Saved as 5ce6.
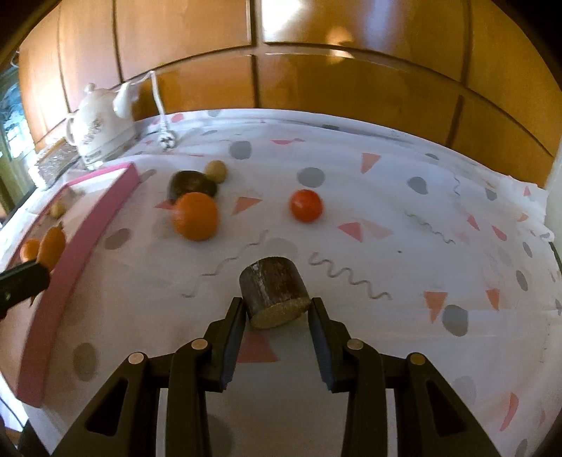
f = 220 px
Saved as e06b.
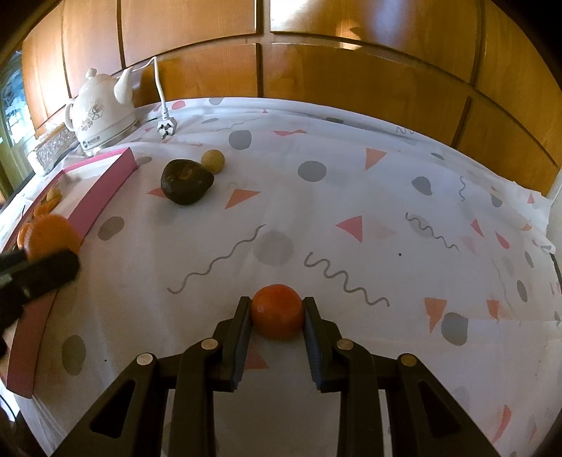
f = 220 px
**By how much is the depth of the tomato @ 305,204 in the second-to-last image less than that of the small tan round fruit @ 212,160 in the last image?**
1.1 inches

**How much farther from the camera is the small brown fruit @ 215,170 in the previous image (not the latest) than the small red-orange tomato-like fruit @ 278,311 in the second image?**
4.5 inches

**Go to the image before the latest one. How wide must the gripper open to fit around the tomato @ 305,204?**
1.2 inches

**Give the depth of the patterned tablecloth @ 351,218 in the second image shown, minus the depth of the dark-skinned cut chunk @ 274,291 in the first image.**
3.0 inches

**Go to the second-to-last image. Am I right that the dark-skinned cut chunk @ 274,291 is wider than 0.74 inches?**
yes

